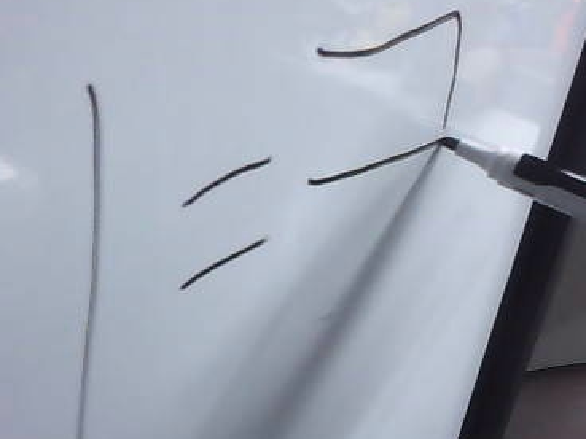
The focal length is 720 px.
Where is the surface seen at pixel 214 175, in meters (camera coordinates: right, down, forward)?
(-0.022, -0.012, 0.199)

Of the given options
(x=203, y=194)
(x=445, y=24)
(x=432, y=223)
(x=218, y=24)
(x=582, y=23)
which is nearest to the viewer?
(x=218, y=24)

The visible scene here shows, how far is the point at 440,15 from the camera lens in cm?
24.8

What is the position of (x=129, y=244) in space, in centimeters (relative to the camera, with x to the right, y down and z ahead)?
(-4.2, 0.6, 18.7)

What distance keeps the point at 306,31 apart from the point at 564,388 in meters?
1.636

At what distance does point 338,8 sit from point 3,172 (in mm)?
104

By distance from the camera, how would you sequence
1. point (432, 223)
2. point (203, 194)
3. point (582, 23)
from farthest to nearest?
point (582, 23), point (432, 223), point (203, 194)

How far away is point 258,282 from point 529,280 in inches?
9.21

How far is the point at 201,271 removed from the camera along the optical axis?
212 mm

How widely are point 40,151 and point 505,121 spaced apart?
22.3cm

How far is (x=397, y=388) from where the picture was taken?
363mm

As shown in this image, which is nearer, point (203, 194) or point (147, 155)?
point (147, 155)

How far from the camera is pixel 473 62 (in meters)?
0.279

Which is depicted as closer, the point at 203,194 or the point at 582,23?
the point at 203,194

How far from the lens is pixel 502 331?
0.435 metres

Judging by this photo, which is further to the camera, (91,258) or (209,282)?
(209,282)

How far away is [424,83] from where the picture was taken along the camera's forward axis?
0.849 feet

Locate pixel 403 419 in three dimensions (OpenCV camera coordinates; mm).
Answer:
(61, 110, 390)

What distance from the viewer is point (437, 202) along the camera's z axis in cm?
30.7

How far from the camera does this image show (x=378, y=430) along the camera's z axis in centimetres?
36.9

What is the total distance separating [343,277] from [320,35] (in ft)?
0.329

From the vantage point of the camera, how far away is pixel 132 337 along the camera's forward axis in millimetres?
203

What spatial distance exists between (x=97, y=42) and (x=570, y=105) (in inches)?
10.88
